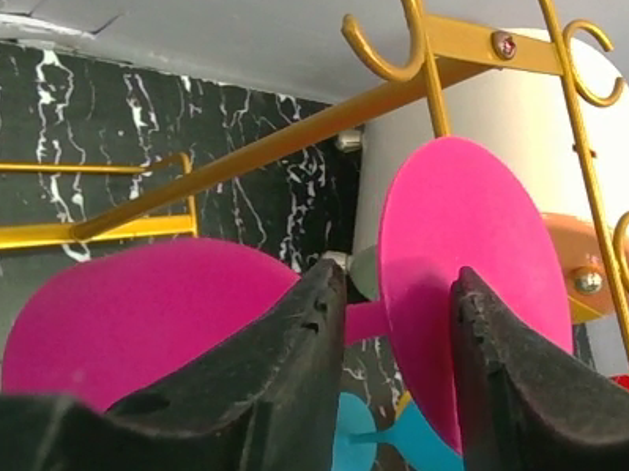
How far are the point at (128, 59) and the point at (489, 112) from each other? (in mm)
267 millimeters
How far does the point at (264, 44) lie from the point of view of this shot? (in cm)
53.4 centimeters
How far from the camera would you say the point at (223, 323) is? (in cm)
19.2 centimeters
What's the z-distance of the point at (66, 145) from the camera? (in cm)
46.3 centimeters
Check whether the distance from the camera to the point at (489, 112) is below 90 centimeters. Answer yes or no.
Yes
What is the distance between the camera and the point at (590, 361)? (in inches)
37.0 inches
